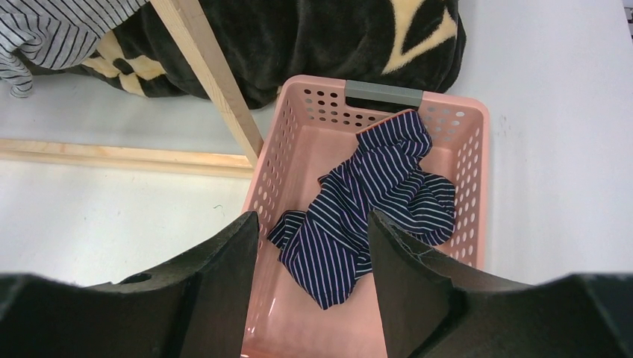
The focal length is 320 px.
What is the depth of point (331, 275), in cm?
31.0
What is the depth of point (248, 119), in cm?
28.3
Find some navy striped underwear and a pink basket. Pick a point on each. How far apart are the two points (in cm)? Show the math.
Navy striped underwear: at (378, 182), depth ≈ 30.4 cm
Pink basket: at (293, 330), depth ≈ 32.6 cm
Offset in the image plane ≈ 17.1 cm
Depth offset = 32.6 - 30.4 = 2.2 cm
Total distance = sqrt(offset in the image plane^2 + depth offset^2) = sqrt(17.1^2 + 2.2^2) = 17.2 cm
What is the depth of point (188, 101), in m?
0.448
